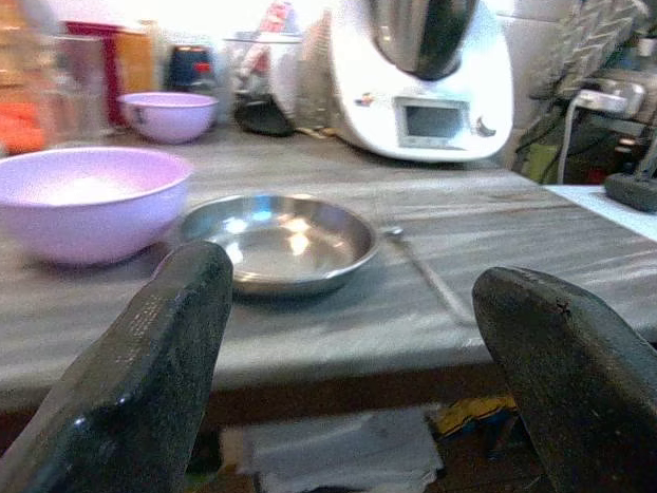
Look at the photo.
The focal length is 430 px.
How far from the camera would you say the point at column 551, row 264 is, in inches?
approx. 14.9 in

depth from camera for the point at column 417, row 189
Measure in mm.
approx. 547 mm

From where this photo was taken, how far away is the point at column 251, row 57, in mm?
approx. 757 mm

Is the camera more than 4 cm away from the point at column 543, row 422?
yep

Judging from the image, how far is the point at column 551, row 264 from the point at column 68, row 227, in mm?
approx. 383 mm

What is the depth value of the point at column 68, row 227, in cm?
approx. 27.2 cm

